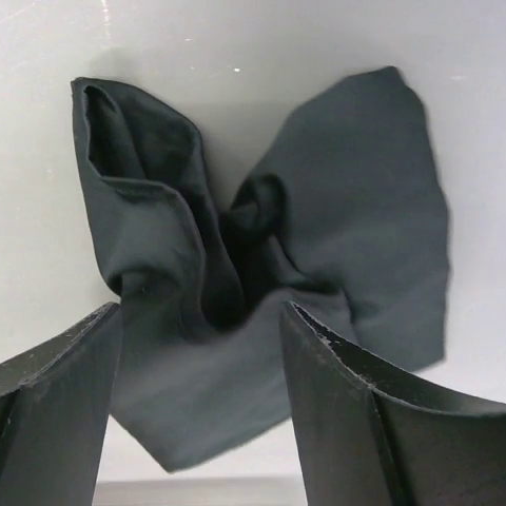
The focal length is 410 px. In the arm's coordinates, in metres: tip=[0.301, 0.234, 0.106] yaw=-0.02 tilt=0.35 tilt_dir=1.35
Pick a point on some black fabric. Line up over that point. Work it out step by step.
Black fabric: pixel (334, 226)
Spot straight below the gripper: (195, 266)
Error right in the picture ≈ 0.063 m
Error up in the picture ≈ 0.012 m
Picture right, in the arm's axes = (cos(yaw), sin(yaw)) = (cos(-0.02), sin(-0.02)) = (1.000, -0.020)
Picture up, in the arm's axes = (-sin(yaw), cos(yaw)) = (0.020, 1.000)
Move = error right × picture right + error up × picture up = 0.063 × (1.000, -0.020) + 0.012 × (0.020, 1.000) = (0.063, 0.011) m
Goal = tip + move = (0.301, 0.234) + (0.063, 0.011) = (0.364, 0.245) m
Length of the move = √(0.063² + 0.011²) = 0.064 m
Lined up before moving (within 0.02 m)? 0.064 ≥ 0.02, so no
